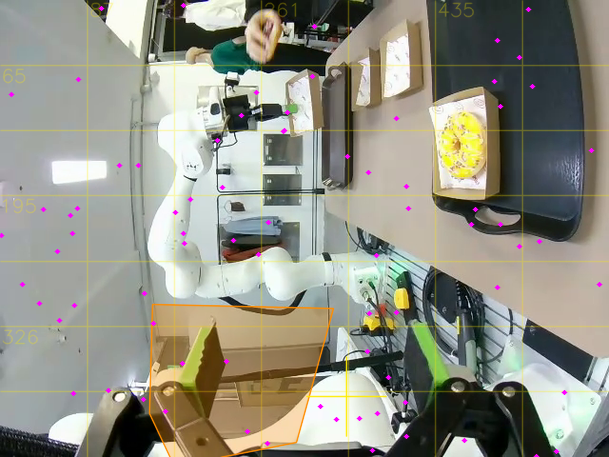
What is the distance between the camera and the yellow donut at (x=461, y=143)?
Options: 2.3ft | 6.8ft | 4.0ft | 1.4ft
1.4ft
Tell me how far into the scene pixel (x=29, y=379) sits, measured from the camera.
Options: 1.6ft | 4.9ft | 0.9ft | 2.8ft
4.9ft
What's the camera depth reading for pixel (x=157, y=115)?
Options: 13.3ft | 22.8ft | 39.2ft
13.3ft
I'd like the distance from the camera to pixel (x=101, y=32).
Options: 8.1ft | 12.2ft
8.1ft
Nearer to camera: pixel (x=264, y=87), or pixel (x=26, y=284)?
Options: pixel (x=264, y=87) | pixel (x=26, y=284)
pixel (x=26, y=284)
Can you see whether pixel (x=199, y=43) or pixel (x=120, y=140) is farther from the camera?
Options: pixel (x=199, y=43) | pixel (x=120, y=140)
pixel (x=199, y=43)
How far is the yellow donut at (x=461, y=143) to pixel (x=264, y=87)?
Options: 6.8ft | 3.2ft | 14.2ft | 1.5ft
14.2ft
